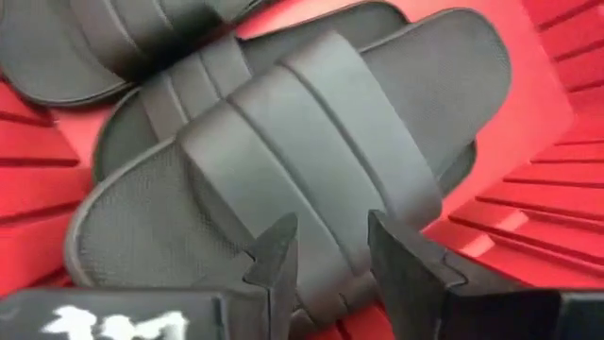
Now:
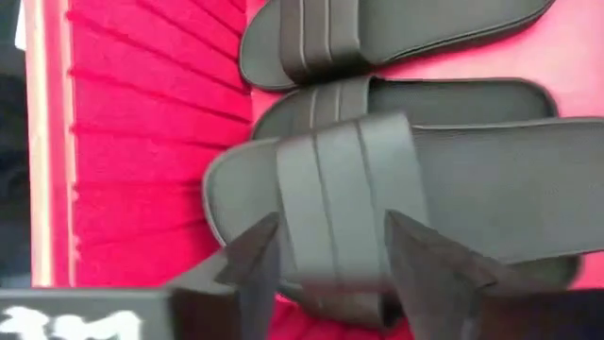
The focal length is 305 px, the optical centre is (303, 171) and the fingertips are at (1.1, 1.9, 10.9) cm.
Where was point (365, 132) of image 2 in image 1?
[303, 69]
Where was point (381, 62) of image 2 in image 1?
[233, 17]
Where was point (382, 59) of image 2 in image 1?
[234, 11]
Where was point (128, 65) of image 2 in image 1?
out of view
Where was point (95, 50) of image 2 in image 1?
out of view
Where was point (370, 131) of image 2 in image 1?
[308, 66]
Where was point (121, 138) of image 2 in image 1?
out of view
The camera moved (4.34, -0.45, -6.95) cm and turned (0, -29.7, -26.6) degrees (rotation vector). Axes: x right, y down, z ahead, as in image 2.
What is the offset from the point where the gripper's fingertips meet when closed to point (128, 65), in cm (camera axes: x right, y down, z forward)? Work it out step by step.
Same point in image 1: out of view, so can't triangulate
Depth ≈ 19.9 cm
Right of the camera = (x − centre x) × depth / focal length = (128 − 303) × 19.9 / 305 = -11.4 cm
Down from the camera = (y − centre y) × depth / focal length = (65 − 171) × 19.9 / 305 = -6.9 cm
Offset = (right, down, depth) − fingertips = (-11.4, -6.9, 19.9) − (1.1, 1.9, 10.9) = (-12.5, -8.8, 9.0) cm
Would the fingertips close on that exact spot? no
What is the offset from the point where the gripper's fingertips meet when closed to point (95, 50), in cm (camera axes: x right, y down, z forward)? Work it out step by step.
Same point in image 1: out of view, so can't triangulate
Depth ≈ 18.0 cm
Right of the camera = (x − centre x) × depth / focal length = (95 − 303) × 18.0 / 305 = -12.3 cm
Down from the camera = (y − centre y) × depth / focal length = (50 − 171) × 18.0 / 305 = -7.1 cm
Offset = (right, down, depth) − fingertips = (-12.3, -7.1, 18.0) − (1.1, 1.9, 10.9) = (-13.4, -9.0, 7.1) cm
Would the fingertips close on that exact spot? no
